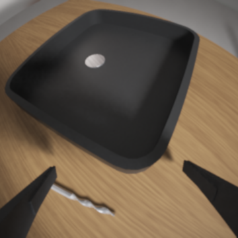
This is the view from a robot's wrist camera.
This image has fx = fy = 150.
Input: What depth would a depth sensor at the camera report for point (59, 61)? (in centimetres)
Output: I'd estimate 18.5 cm.
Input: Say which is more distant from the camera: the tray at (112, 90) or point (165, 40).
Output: Looks like point (165, 40).
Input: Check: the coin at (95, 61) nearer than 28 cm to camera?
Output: Yep.
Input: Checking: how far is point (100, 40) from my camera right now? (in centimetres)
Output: That's 20.0 cm.
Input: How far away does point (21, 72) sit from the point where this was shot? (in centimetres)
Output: 15.1 cm, roughly.
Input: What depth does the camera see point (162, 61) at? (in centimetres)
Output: 17.3 cm or so.
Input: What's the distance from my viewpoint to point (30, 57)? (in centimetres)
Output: Roughly 15.5 cm from the viewpoint.
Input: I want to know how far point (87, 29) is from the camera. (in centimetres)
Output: I'd estimate 22.1 cm.
